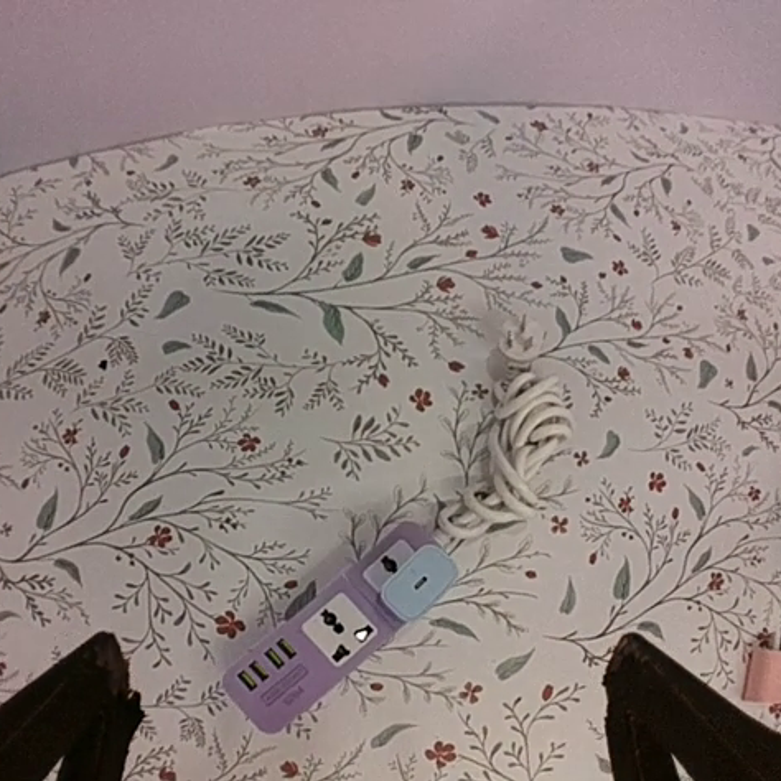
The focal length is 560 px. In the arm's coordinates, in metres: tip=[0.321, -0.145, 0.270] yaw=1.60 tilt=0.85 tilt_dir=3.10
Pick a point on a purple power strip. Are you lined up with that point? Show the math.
Purple power strip: at (313, 650)
Going straight down, the gripper lands at: (338, 638)
Error right in the image: about -0.014 m
Error up in the image: about -0.008 m
Image right, in the arm's axes = (cos(yaw), sin(yaw)) = (cos(1.60), sin(1.60)) = (-0.029, 1.000)
Image up, in the arm's axes = (-sin(yaw), cos(yaw)) = (-1.000, -0.029)
Move = error right * image right + error up * image up = -0.014 * (-0.029, 1.000) + (-0.008) * (-1.000, -0.029) = (0.008, -0.014) m
Goal = tip + move = (0.321, -0.145) + (0.008, -0.014) = (0.329, -0.159) m
Length of the move = sqrt(0.008^2 + (-0.014)^2) = 0.016 m
Lined up (within 0.02 m)? 0.016 < 0.02, so yes
